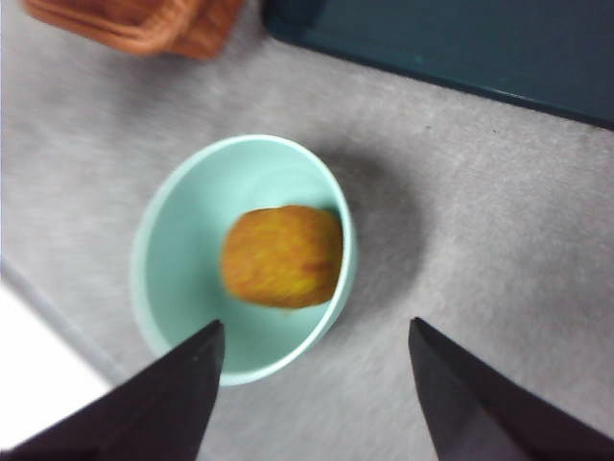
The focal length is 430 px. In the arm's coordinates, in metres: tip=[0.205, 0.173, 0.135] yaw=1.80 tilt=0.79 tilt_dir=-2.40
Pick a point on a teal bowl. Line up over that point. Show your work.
Teal bowl: pixel (240, 175)
Where the gripper would land: (413, 346)
Gap right in the picture: about -0.087 m
Gap up in the picture: about 0.095 m
Picture right, in the arm's axes = (cos(yaw), sin(yaw)) = (cos(1.80), sin(1.80)) = (-0.227, 0.974)
Picture up, in the arm's axes = (-sin(yaw), cos(yaw)) = (-0.974, -0.227)
Move = gap right * picture right + gap up * picture up = -0.087 * (-0.227, 0.974) + 0.095 * (-0.974, -0.227) = (-0.073, -0.106) m
New position = tip + move = (0.205, 0.173) + (-0.073, -0.106) = (0.132, 0.067) m
Length of the move = sqrt((-0.073)^2 + (-0.106)^2) = 0.129 m
Lined up before moving (within 0.02 m)? 0.129 >= 0.02, so no
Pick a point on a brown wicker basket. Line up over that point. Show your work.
Brown wicker basket: pixel (190, 28)
Where the gripper would land: (413, 346)
Gap right in the picture: about -0.120 m
Gap up in the picture: about 0.198 m
Picture right, in the arm's axes = (cos(yaw), sin(yaw)) = (cos(1.80), sin(1.80)) = (-0.227, 0.974)
Picture up, in the arm's axes = (-sin(yaw), cos(yaw)) = (-0.974, -0.227)
Move = gap right * picture right + gap up * picture up = -0.120 * (-0.227, 0.974) + 0.198 * (-0.974, -0.227) = (-0.166, -0.162) m
New position = tip + move = (0.205, 0.173) + (-0.166, -0.162) = (0.039, 0.011) m
Length of the move = sqrt((-0.166)^2 + (-0.162)^2) = 0.232 m
Lined up before moving (within 0.02 m)? 0.232 >= 0.02, so no
